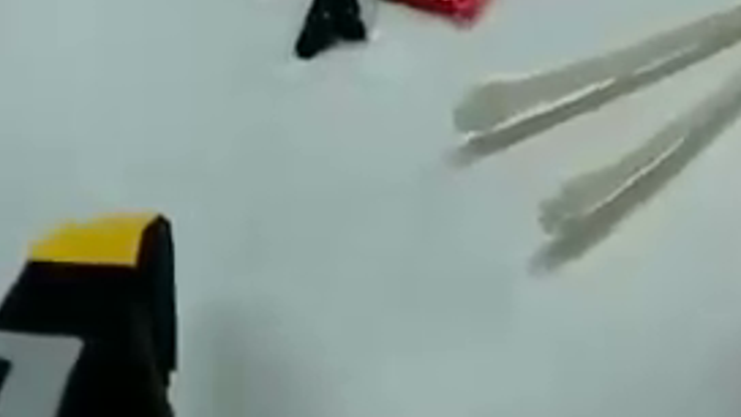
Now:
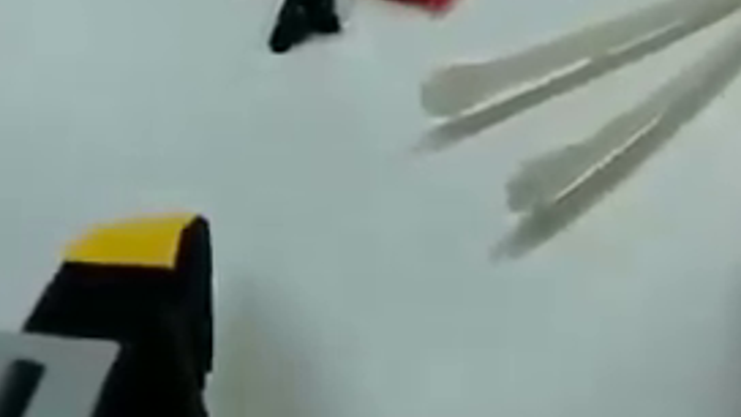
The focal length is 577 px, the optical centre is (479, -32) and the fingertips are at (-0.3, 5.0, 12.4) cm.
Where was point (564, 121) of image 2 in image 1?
[592, 140]
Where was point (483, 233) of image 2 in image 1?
[510, 251]
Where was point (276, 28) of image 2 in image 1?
[302, 34]
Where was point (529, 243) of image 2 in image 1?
[557, 261]
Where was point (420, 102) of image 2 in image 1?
[452, 118]
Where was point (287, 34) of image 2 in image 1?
[313, 40]
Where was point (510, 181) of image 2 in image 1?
[542, 200]
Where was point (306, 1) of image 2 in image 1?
[332, 7]
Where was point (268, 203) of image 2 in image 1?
[283, 215]
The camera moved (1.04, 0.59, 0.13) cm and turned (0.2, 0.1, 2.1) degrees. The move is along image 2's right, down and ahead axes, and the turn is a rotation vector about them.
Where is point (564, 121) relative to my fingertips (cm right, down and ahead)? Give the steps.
In image 1: (592, 140)
Lens distortion: small
Corrected for the turn = (592, 140) rotated by (-0.2, -0.1, -2.1) degrees = (597, 138)
Disparity in x = 597 − 564 = 33 px
Pixels from centre = 597 − 479 = 118 px
Depth = (focal length × move right − pixels from centre × move ahead) ÷ disparity = (577 × 1.04 − 118 × 0.13) ÷ 33 = (600.08 − 15.34) ÷ 33 = 584.74 ÷ 33 = 17.7 cm
Right of the camera ≈ 2.7 cm
Down from the camera ≈ 4.9 cm
Offset = (right, down, depth) − fingertips = (2.7, 4.9, 17.7) − (-0.3, 5.0, 12.4) = (3.0, -0.1, 5.3) cm
Between the fingers? no
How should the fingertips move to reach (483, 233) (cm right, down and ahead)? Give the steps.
In image 1: (510, 251)
Lens distortion: too large to triangulate
Estimated depth ≈ 13.4 cm
Right of the camera ≈ 0.1 cm
Down from the camera ≈ 6.6 cm
Offset = (right, down, depth) − fingertips = (0.1, 6.6, 13.4) − (-0.3, 5.0, 12.4) = (0.4, 1.6, 1.0) cm
Between the fingers? maybe
